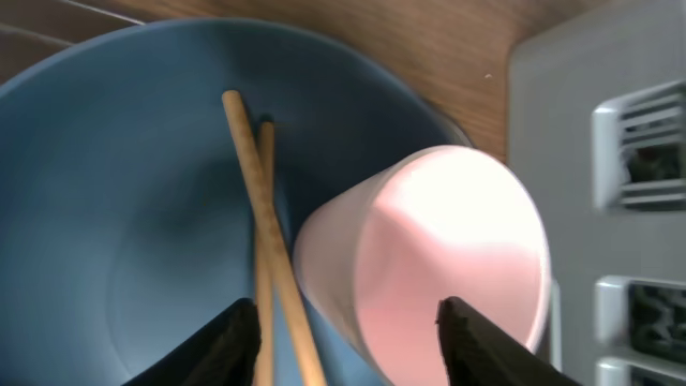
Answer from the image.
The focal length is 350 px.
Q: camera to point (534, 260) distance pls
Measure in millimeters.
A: Around 116 millimeters.
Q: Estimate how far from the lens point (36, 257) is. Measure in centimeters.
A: Around 11.8 centimeters.
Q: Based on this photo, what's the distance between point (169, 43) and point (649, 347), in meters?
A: Around 0.245 meters.
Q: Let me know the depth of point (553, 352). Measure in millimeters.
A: Around 198 millimeters.
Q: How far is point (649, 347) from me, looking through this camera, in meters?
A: Around 0.165 meters.
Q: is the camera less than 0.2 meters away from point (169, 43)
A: Yes.
